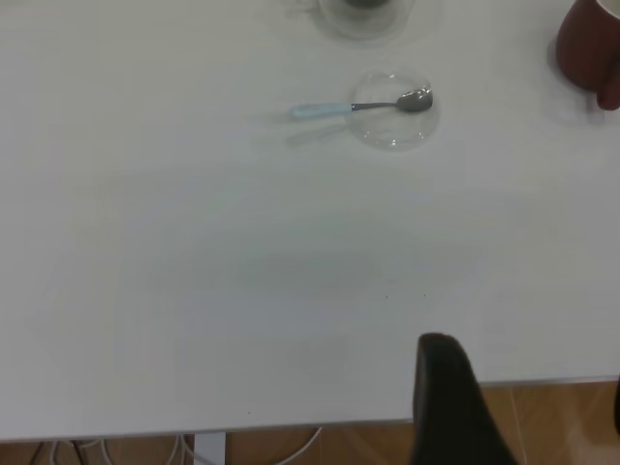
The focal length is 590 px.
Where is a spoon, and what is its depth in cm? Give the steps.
Position in the image: (417, 101)
Edge pixels: (293, 118), (432, 98)
Size in the image = sqrt((432 - 293)^2 + (118 - 98)^2) = 140 px
Real size: about 13.2 cm
Distance = focal length * real size / size in the image = 590 * 13.2 / 140 = 55.6 cm
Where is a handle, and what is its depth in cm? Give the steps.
Position in the image: (322, 110)
Edge pixels: (291, 113), (350, 109)
Size in the image = sqrt((350 - 291)^2 + (113 - 109)^2) = 59 px
Real size: about 5.7 cm
Distance = focal length * real size / size in the image = 590 * 5.7 / 59 = 57.0 cm
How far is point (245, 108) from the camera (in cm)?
56.3
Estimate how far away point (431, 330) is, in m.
0.472
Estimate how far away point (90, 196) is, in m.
0.524
